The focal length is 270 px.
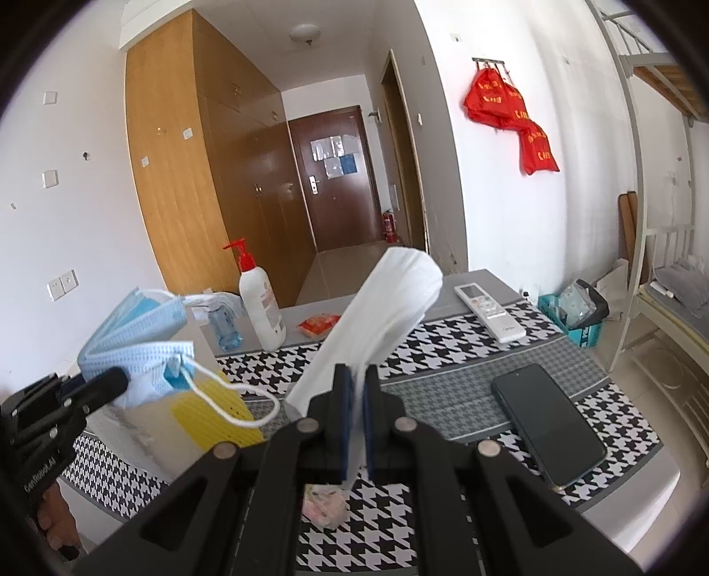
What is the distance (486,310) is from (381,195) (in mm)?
3579

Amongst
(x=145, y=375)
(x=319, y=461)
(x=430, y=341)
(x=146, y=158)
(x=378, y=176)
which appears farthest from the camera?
(x=378, y=176)

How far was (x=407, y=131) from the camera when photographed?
2.269 meters

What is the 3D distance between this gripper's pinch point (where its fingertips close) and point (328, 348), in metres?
0.023

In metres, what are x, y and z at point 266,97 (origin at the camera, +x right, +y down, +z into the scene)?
(-0.986, -2.288, 2.297)

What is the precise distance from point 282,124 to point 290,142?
385 millimetres

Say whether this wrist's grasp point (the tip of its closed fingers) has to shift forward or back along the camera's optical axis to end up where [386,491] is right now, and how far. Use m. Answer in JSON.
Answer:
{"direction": "forward", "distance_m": 0.076}

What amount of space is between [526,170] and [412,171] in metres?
1.563

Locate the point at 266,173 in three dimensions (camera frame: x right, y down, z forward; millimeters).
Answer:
(-797, -1162, 2182)

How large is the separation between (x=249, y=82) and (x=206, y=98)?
1059 millimetres

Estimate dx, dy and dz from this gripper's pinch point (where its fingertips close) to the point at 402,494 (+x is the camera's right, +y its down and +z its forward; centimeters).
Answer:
(4.2, 13.9, 7.0)

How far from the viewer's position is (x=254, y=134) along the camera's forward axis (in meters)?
1.908

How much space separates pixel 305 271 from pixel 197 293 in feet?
5.423

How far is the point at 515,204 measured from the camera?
1199mm

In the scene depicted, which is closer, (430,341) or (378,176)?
(430,341)

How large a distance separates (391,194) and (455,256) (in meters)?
2.123

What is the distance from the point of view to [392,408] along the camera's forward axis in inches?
3.60

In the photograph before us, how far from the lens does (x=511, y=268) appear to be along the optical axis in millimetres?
1358

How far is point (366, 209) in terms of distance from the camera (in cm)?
372.5

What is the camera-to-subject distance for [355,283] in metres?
2.653

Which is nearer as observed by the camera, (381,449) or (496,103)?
(381,449)

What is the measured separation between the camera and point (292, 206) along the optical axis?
116.29 inches

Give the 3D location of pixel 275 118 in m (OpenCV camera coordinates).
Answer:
(-0.941, -2.172, 2.584)

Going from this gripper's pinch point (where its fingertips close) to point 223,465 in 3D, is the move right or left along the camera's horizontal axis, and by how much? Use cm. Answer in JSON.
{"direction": "left", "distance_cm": 3.7}

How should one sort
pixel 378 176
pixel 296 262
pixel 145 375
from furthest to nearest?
pixel 378 176 → pixel 296 262 → pixel 145 375

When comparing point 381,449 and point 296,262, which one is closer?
point 381,449

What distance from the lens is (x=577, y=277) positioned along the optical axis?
1379 millimetres
